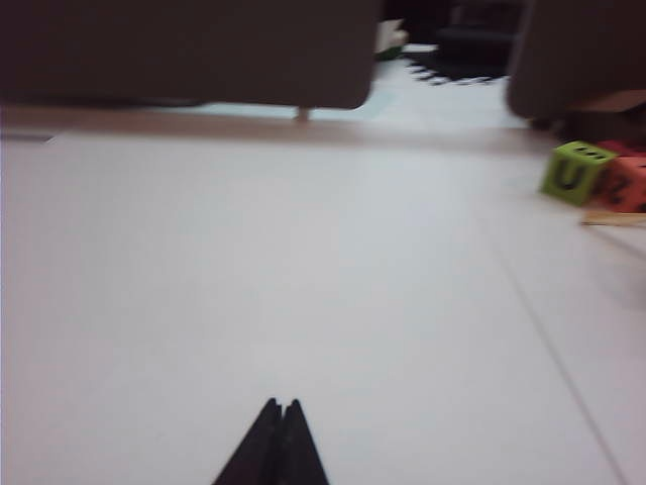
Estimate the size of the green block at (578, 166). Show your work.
Actual size ≈ 7.0 cm
Endpoints: (566, 200), (588, 143)
Size in the image = √((588 - 566)² + (200 - 143)²) = 61 px
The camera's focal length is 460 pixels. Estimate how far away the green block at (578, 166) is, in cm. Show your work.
Depth = focal length × actual size / size in the image = 460 × 7.0 / 61 = 52.8 cm
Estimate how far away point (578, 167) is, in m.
0.499
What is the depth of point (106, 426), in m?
0.254
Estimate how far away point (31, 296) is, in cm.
34.0
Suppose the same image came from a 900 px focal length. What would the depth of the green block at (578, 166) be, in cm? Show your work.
Depth = focal length × actual size / size in the image = 900 × 7.0 / 61 = 103.3 cm
